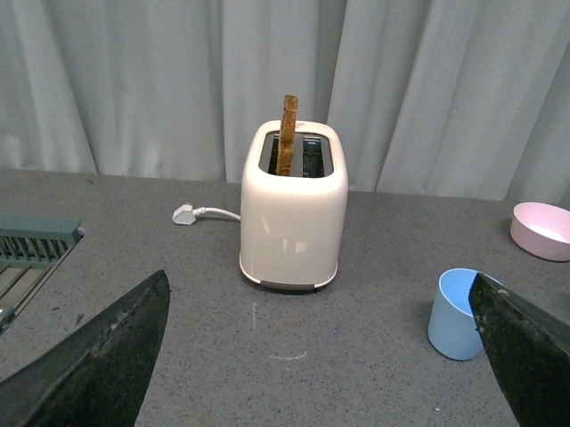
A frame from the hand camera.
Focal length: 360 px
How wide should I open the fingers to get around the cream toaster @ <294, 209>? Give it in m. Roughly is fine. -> 0.12 m
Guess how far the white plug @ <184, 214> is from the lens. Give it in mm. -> 583 mm
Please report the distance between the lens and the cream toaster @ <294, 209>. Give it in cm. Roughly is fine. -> 40 cm
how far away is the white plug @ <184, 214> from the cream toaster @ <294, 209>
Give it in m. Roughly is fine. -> 0.25 m
